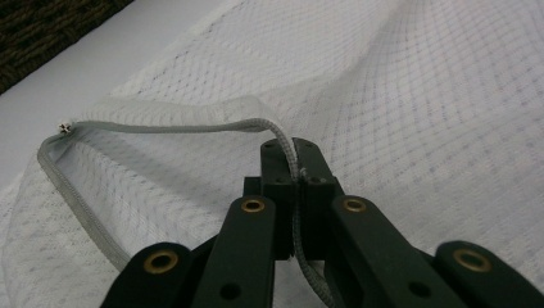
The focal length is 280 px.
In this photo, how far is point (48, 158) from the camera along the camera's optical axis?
0.531 ft

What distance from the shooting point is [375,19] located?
18.6 centimetres

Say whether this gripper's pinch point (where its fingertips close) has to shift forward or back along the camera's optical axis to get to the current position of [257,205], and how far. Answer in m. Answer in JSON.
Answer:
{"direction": "back", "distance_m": 0.037}

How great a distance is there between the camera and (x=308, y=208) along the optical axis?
79mm

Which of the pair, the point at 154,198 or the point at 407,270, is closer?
the point at 407,270

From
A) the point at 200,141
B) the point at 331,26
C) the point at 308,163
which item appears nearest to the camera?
the point at 308,163

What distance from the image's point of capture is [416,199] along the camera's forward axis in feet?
0.349

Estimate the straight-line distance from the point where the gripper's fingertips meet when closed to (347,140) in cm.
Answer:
4.4

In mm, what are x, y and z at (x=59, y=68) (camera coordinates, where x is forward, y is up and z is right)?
(222, 68, -170)

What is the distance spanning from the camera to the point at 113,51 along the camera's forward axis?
22.4 centimetres

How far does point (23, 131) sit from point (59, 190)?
0.080 metres

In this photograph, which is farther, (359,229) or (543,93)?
(543,93)

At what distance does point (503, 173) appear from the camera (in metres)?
0.116

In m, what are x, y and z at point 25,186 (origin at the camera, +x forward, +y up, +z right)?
(0.147, -0.018, -0.131)

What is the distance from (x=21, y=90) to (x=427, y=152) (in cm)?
28.3

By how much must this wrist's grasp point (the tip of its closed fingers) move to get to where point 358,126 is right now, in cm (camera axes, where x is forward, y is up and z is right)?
(3.3, 2.1, 3.7)

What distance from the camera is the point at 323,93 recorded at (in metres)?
0.160

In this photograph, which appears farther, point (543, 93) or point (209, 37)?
point (209, 37)

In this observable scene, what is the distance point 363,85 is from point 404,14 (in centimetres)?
6.7

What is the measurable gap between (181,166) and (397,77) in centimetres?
12.6

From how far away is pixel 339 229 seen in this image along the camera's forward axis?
6.9 centimetres

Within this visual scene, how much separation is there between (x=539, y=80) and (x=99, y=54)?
0.289m

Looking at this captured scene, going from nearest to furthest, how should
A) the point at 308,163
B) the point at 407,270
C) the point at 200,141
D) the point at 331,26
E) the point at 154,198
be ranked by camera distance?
1. the point at 407,270
2. the point at 308,163
3. the point at 154,198
4. the point at 200,141
5. the point at 331,26

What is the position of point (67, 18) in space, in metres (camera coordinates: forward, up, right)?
(0.231, 0.113, -0.171)

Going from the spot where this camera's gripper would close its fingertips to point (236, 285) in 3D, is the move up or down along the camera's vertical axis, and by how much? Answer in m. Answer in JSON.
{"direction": "down", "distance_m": 0.017}

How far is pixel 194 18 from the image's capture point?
235 millimetres
